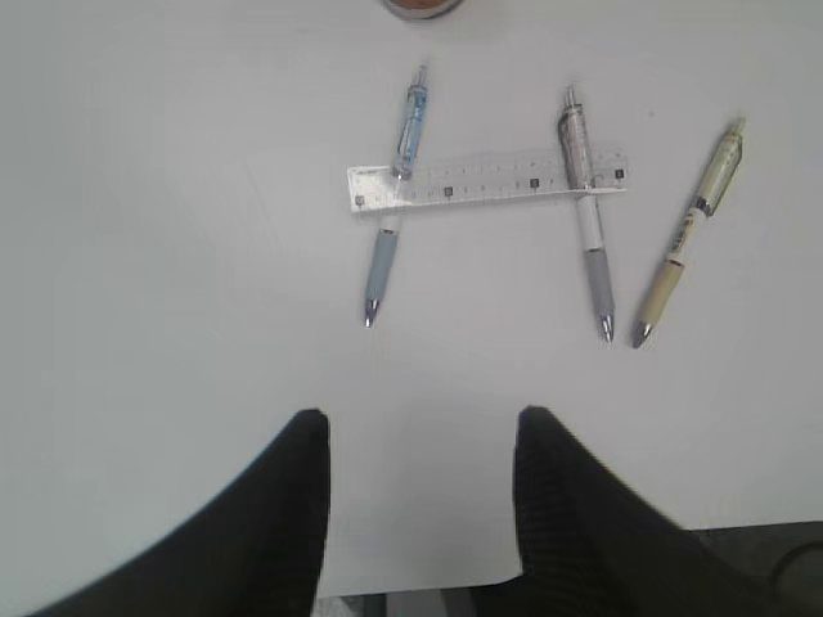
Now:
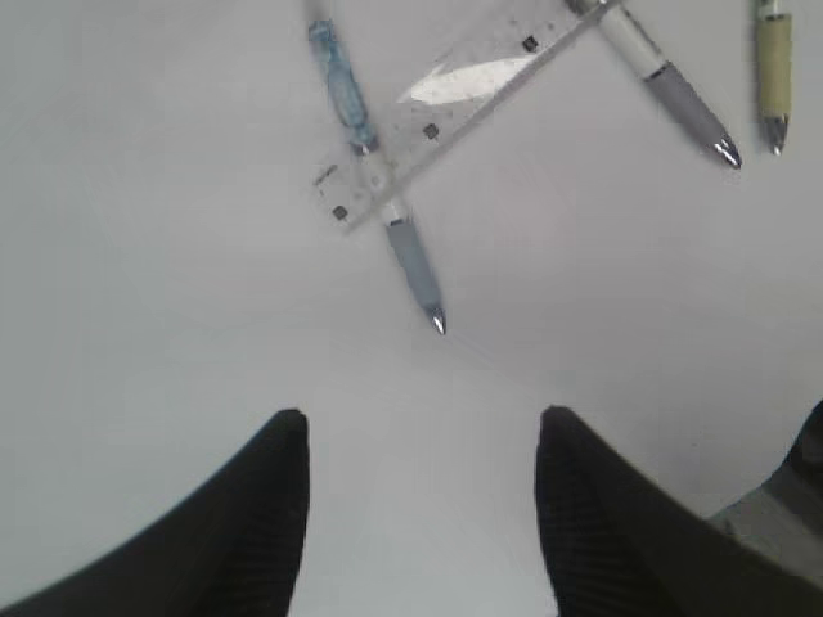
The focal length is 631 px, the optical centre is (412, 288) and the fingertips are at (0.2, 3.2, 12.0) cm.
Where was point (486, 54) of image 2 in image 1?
[507, 170]
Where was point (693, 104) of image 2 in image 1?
[604, 283]
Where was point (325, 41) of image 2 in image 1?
[419, 99]
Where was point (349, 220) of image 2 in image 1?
[362, 209]
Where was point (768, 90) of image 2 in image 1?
[648, 305]
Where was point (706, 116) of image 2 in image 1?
[607, 295]
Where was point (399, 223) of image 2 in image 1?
[389, 233]
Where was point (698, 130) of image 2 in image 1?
[598, 301]
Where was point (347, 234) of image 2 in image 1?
[355, 218]
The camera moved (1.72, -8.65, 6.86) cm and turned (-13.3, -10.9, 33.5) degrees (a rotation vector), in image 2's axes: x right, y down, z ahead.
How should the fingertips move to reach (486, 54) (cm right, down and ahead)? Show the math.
Same point in image 1: (507, 170)
Lens distortion: small
Without the rotation = (507, 170) rotated by (13.3, 10.9, -33.5) degrees = (503, -66)
Shift in y = -66 − 54 = -120 px
Pixels from centre = -66 − 288 = -354 px
Depth = (focal length × move down − pixels from centre × move ahead) / shift = (631 × (-8.65) − (-354) × 6.86) / (-120) = (-5458.15 − (-2428.44)) / (-120) = -3029.71 / (-120) = 25.2 cm
Right of the camera = (x − centre x) × depth / focal length = (486 − 412) × 25.2 / 631 = 3.0 cm
Down from the camera = (y − centre y) × depth / focal length = (54 − 288) × 25.2 / 631 = -9.3 cm
From the fingertips = (right, down, depth) − fingertips = (3.0, -9.3, 25.2) − (0.2, 3.2, 12.0) = (2.8, -12.5, 13.2) cm
Between the fingers? no
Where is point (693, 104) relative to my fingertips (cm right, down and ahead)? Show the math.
Same point in image 1: (604, 283)
Lens distortion: small
Without the rotation = (604, 283) rotated by (13.3, 10.9, -33.5) degrees = (667, -23)
Shift in y = -23 − 104 = -127 px
Pixels from centre = -23 − 288 = -311 px
Depth = (focal length × move down − pixels from centre × move ahead) / shift = (631 × (-8.65) − (-311) × 6.86) / (-127) = (-5458.15 − (-2133.46)) / (-127) = -3324.69 / (-127) = 26.2 cm
Right of the camera ≈ 11.5 cm
Down from the camera ≈ -7.5 cm
From the fingertips = (right, down, depth) − fingertips = (11.5, -7.5, 26.2) − (0.2, 3.2, 12.0) = (11.3, -10.7, 14.2) cm
Between the fingers? no
